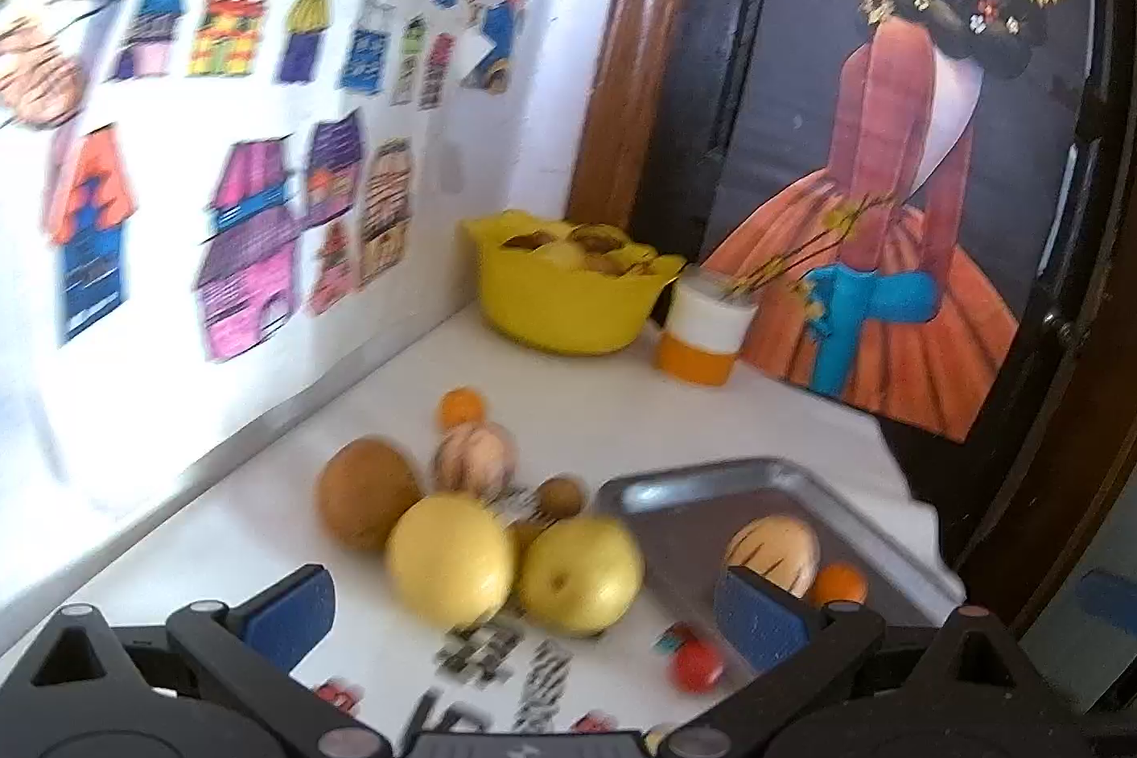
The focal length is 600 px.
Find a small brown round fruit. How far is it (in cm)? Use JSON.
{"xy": [365, 491], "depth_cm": 26.9}
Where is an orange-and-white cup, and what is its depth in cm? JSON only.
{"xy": [705, 331], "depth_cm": 53.5}
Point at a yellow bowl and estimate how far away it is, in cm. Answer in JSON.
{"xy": [544, 305], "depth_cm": 51.9}
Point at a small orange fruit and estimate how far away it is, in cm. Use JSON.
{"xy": [463, 403], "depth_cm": 39.4}
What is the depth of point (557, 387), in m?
0.51
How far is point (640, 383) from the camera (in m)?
0.55
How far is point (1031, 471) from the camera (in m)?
0.78
